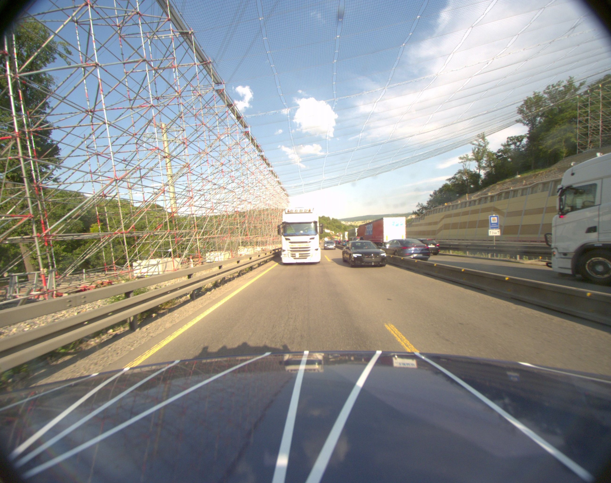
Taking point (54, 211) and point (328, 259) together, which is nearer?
point (328, 259)

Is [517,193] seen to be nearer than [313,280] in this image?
No

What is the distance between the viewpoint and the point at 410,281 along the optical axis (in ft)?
26.7

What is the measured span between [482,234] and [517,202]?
13.5 metres

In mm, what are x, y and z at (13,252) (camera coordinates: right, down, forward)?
(-28080, 807, 20555)

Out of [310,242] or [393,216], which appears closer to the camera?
[310,242]

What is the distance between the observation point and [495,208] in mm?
63494

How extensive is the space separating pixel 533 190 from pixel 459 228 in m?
27.4

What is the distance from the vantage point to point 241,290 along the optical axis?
7576 mm

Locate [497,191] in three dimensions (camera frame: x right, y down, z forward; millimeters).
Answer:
(67747, -18745, 76284)

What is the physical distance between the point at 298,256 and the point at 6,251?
3005cm

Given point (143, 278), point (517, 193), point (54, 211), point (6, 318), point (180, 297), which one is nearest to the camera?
point (180, 297)

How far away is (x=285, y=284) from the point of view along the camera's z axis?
837 centimetres

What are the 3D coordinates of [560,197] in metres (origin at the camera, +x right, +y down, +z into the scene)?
(8.17, -1.47, 6.91)

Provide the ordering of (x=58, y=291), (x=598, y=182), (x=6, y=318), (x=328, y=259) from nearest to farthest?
1. (x=6, y=318)
2. (x=598, y=182)
3. (x=58, y=291)
4. (x=328, y=259)

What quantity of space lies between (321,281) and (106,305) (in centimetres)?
652

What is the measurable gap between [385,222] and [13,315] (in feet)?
84.6

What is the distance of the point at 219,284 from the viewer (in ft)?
25.3

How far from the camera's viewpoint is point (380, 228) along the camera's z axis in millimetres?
25935

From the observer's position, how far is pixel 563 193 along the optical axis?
6.96 metres

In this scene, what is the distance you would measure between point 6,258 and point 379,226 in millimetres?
38382

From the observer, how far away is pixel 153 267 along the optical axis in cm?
1131

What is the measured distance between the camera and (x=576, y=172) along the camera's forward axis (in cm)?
673
